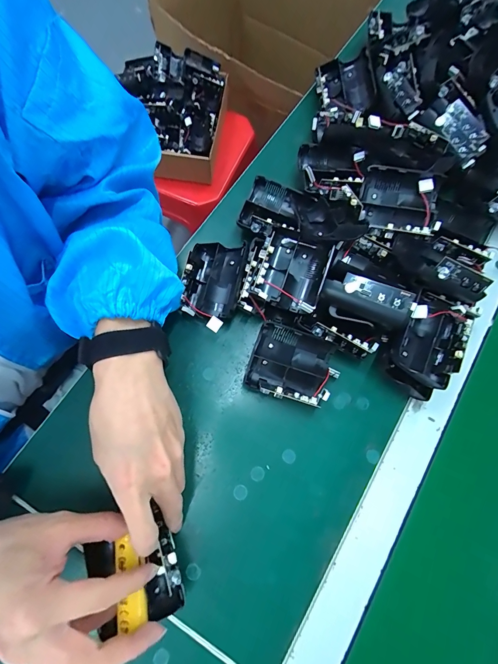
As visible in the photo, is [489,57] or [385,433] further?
[489,57]

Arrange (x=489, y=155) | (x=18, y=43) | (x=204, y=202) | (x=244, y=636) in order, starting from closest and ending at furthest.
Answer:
(x=18, y=43), (x=244, y=636), (x=489, y=155), (x=204, y=202)

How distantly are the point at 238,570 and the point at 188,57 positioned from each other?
87.9 cm

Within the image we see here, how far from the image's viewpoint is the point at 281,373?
322 millimetres

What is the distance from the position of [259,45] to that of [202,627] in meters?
1.417

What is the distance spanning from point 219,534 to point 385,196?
0.380 metres

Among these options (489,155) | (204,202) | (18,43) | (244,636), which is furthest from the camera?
(204,202)

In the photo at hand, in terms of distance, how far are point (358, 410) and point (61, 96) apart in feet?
1.173

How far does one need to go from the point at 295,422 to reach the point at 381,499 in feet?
0.351

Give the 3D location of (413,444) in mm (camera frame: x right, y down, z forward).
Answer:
(166, 113, 321)

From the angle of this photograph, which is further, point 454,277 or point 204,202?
point 204,202

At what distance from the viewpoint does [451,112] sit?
1.152 feet

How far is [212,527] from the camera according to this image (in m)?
0.294

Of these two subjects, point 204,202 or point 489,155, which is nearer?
point 489,155

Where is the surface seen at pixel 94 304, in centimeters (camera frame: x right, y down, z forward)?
(-12.0, -2.1, 24.7)

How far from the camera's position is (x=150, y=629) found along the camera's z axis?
230 millimetres

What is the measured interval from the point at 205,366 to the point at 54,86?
0.810 feet

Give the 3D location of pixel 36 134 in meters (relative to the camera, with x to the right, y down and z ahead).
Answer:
(-0.138, -0.128, 0.206)

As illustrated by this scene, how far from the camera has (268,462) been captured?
31.1cm

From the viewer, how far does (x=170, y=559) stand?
0.261 m

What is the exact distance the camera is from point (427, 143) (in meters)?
0.355

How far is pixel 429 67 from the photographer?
0.357 m

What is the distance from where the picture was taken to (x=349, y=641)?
0.272m
